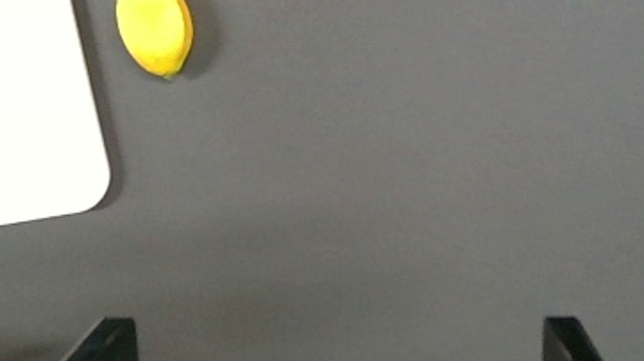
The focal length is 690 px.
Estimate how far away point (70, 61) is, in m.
0.593
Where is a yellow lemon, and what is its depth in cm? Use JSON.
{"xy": [156, 22], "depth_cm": 55.1}
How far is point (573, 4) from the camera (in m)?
0.593
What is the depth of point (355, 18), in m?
0.593
